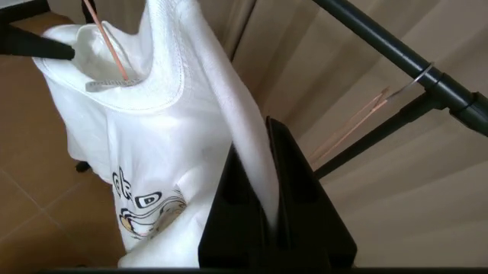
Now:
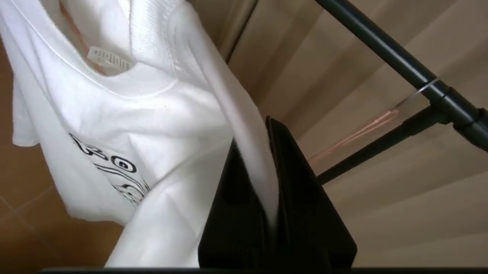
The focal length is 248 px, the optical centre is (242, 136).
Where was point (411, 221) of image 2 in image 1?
[425, 209]
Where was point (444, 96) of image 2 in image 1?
[437, 82]
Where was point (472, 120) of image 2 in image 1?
[466, 104]
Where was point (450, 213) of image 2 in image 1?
[465, 200]
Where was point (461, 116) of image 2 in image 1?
[455, 101]
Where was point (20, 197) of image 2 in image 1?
[46, 197]
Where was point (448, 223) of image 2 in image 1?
[464, 210]
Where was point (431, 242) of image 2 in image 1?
[447, 230]
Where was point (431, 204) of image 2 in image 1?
[446, 191]
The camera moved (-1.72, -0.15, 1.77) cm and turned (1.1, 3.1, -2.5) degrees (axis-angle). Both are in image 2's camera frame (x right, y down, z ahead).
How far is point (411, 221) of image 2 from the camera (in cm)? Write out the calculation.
Same point in image 1: (425, 209)
Lens distortion: small
With the camera's turn undone = (425, 209) rotated by (-1.1, -3.1, 2.5) degrees = (403, 219)
Shift in x = 403 - 411 = -8 px, too small to triangulate
Depth ≈ 95.2 cm
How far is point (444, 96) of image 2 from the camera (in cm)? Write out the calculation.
Same point in image 1: (437, 82)
Lens distortion: small
With the camera's turn undone = (437, 82) rotated by (-1.1, -3.1, 2.5) degrees = (417, 97)
Shift in x = 417 - 444 = -27 px
Pixels from centre = 417 - 242 = 175 px
Depth = (focal length · move right - pixels from centre · move ahead) / shift = (248 · (-1.72) - 175 · 1.77) / (-27) = (-426.56 - 309.75) / (-27) = -736.31 / (-27) = 27.3 cm
